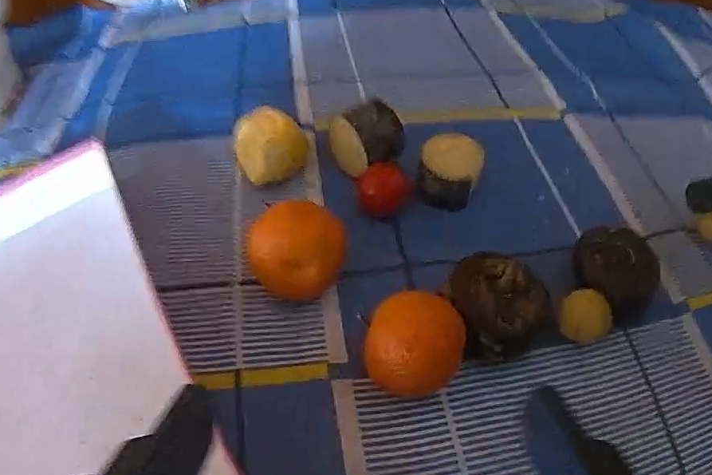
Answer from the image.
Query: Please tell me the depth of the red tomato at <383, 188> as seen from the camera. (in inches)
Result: 9.2 inches
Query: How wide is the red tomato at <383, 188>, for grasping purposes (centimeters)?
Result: 2.9 centimeters
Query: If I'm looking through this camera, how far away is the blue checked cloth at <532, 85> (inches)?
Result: 12.8 inches
